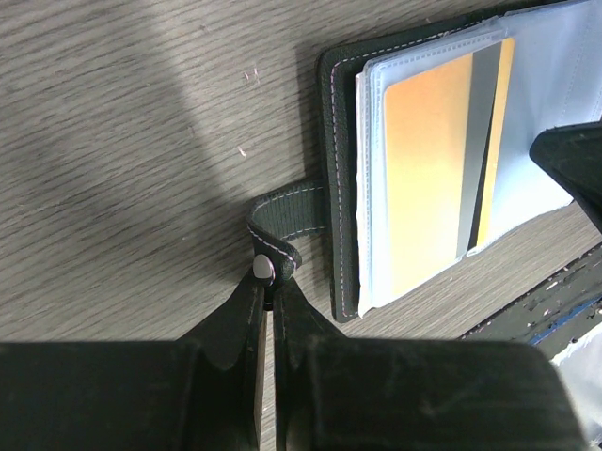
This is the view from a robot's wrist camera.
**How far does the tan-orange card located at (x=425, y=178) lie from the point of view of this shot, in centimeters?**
14.7cm

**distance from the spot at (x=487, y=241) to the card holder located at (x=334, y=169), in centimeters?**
9.6cm

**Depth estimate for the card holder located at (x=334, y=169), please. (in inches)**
5.1in

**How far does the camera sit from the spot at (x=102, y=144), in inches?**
4.0in

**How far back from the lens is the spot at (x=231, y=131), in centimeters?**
11.9cm

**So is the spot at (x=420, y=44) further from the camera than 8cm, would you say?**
Yes

